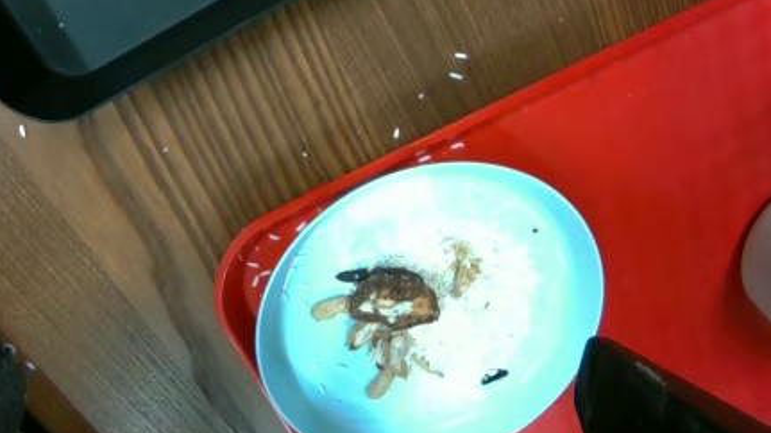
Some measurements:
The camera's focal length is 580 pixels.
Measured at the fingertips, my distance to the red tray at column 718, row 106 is 31 cm.
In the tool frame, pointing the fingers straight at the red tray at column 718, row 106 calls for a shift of 22 cm to the right and 3 cm down.
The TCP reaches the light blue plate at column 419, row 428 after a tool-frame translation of 7 cm to the right, 21 cm down and 16 cm forward.
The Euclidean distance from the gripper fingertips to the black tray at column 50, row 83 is 20 cm.
